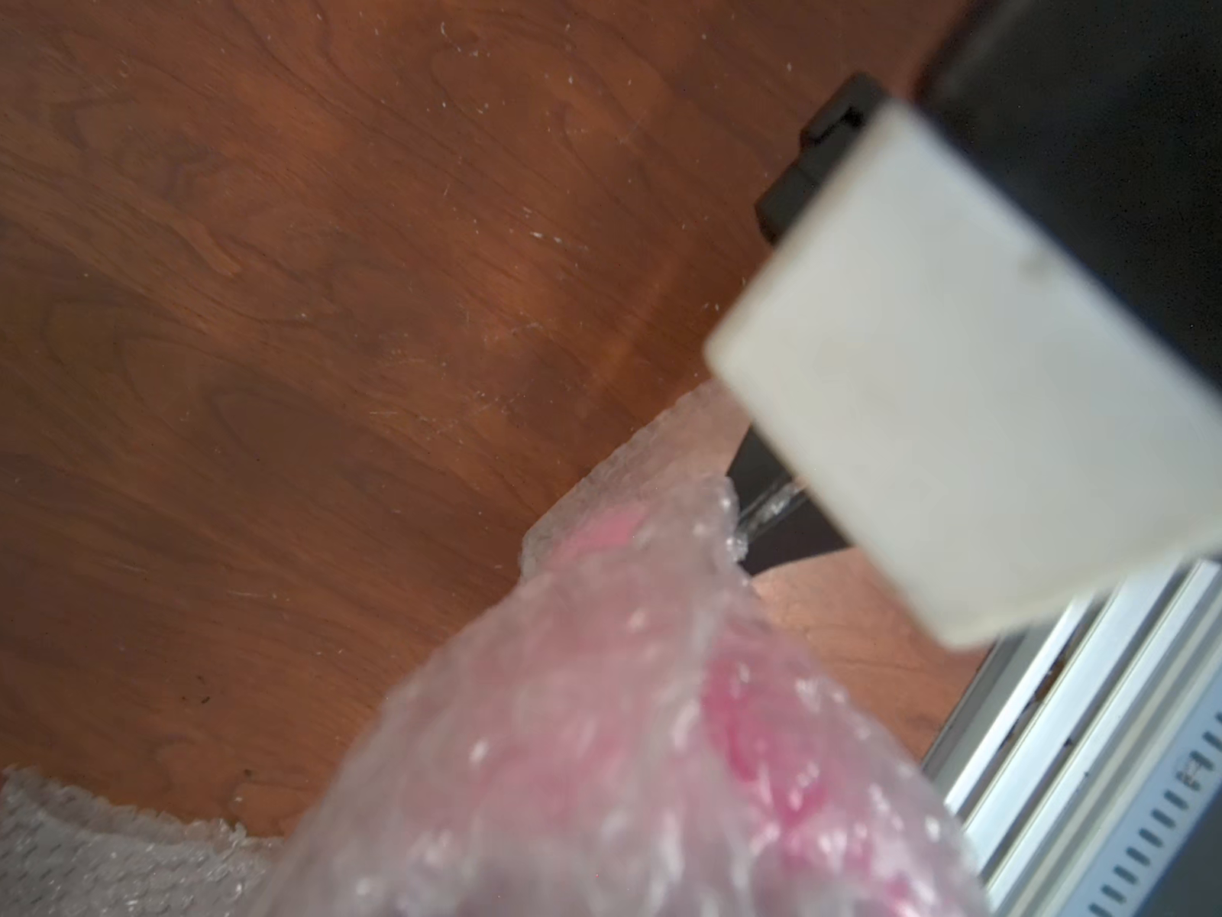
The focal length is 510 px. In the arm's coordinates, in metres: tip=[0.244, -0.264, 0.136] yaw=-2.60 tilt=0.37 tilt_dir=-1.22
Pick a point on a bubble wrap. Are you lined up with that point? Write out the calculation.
Bubble wrap: pixel (79, 857)
Where the gripper would land: (595, 566)
Offset right in the picture ~ -0.211 m
Offset up in the picture ~ -0.106 m
Picture right, in the arm's axes = (cos(yaw), sin(yaw)) = (cos(-2.60), sin(-2.60)) = (-0.857, -0.516)
Picture up, in the arm's axes = (-sin(yaw), cos(yaw)) = (0.516, -0.857)
Move = offset right * picture right + offset up * picture up = -0.211 * (-0.857, -0.516) + (-0.106) * (0.516, -0.857) = (0.126, 0.200) m
Target = tip + move = (0.244, -0.264) + (0.126, 0.200) = (0.370, -0.064) m
Length of the move = sqrt(0.126**2 + 0.200**2) = 0.236 m
Lined up (within 0.02 m)? 0.236 >= 0.02, so no
